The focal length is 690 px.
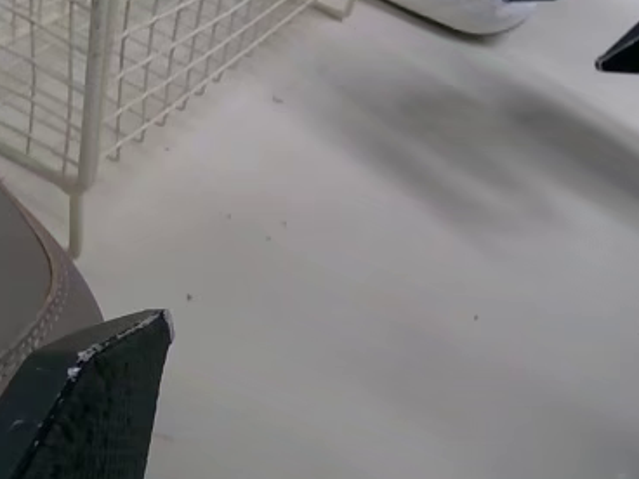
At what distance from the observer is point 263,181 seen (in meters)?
0.267

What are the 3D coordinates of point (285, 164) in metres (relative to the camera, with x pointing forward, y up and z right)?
(0.279, 0.030, -0.013)

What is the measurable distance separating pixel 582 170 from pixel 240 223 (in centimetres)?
18.9

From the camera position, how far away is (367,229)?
266 millimetres

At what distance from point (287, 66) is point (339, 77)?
0.085 ft

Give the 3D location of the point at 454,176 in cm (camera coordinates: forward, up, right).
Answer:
(31.0, 2.8, 6.1)

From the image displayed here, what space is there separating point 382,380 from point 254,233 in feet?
0.229

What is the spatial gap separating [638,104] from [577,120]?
0.217 ft

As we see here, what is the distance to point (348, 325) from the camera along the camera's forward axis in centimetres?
22.8

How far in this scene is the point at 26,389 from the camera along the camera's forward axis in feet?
0.228

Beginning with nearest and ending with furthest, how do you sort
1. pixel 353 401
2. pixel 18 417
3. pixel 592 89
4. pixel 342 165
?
pixel 18 417, pixel 353 401, pixel 342 165, pixel 592 89

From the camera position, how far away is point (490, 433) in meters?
0.214

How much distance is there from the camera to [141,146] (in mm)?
261

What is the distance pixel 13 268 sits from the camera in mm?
166

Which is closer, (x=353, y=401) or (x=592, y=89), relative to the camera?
(x=353, y=401)

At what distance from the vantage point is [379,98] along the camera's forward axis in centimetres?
33.5

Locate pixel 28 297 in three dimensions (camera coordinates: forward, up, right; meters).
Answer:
(0.162, -0.014, -0.068)

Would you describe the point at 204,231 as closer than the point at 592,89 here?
Yes

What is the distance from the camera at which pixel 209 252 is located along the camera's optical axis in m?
0.232

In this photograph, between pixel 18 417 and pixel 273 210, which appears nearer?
pixel 18 417

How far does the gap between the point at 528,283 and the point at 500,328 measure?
0.032 meters

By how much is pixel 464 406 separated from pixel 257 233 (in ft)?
0.304

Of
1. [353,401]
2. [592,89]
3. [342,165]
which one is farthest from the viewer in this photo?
[592,89]
